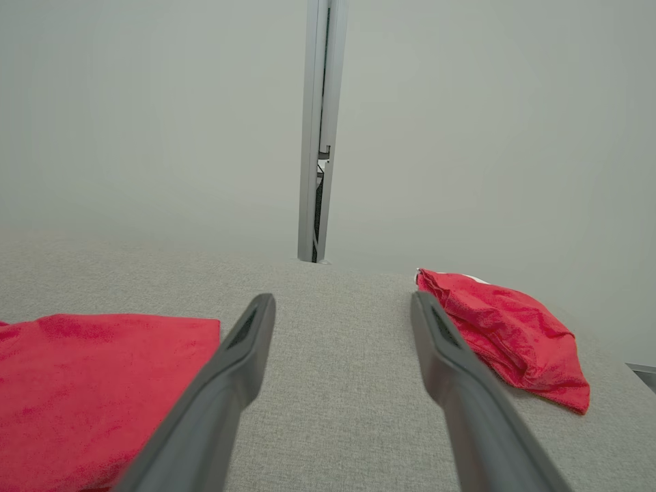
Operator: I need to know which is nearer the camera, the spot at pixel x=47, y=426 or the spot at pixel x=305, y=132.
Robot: the spot at pixel x=47, y=426
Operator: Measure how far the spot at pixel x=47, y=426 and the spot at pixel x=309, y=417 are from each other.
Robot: roughly 15.8 cm
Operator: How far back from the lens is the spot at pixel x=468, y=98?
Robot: roughly 67.2 cm
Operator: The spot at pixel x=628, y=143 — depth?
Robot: roughly 66.1 cm
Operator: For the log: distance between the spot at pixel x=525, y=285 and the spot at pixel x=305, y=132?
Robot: roughly 61.4 cm
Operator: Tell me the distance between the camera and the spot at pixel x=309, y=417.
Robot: roughly 23.8 cm
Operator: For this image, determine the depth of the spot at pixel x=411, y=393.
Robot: roughly 26.8 cm
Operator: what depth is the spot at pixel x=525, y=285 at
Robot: roughly 78.3 cm
